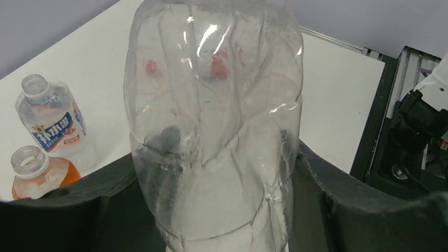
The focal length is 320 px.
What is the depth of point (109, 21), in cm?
79.9
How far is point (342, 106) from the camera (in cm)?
66.8
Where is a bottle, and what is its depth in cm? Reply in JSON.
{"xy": [46, 173], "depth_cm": 31.8}
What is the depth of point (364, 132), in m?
0.628
